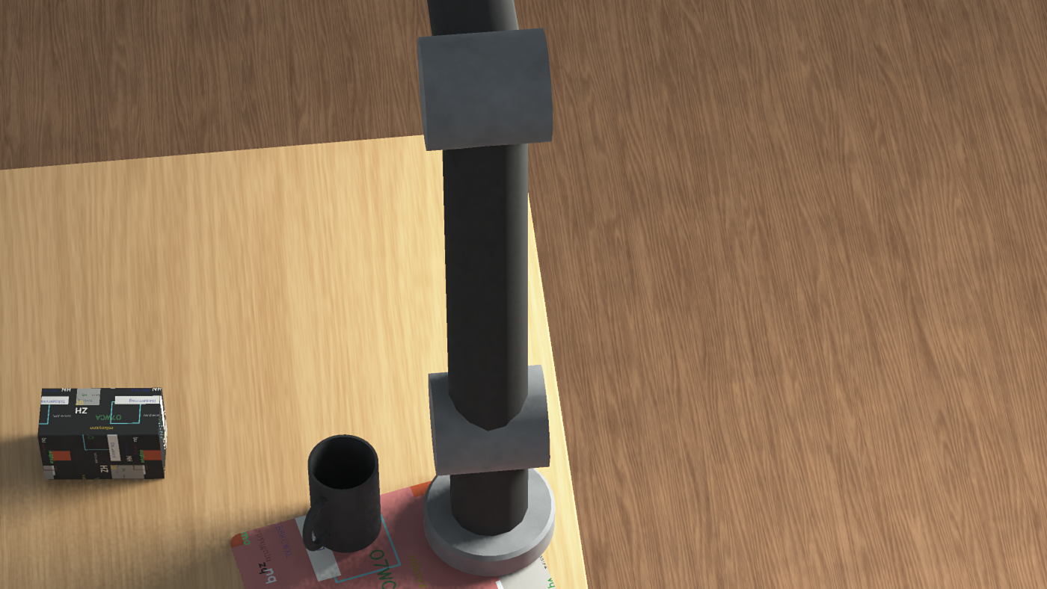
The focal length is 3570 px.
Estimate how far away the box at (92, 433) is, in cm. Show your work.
Actual size ≈ 13.2 cm
Edge pixels: (38, 433), (167, 433)
Size in pixels = 167 - 38 = 129 px
Distance from the camera = focal length · actual size / size in pixels = 3570 · 13.2 / 129 = 365.3 cm
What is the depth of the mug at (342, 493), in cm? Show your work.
Actual size ≈ 12.4 cm
Edge pixels: (340, 551), (346, 434)
Size in pixels = √((346 - 340)² + (551 - 434)²) = 117 px
Distance from the camera = focal length · actual size / size in pixels = 3570 · 12.4 / 117 = 378.4 cm
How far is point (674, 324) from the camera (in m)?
4.876
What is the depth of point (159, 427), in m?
3.689
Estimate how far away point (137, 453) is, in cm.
370.2
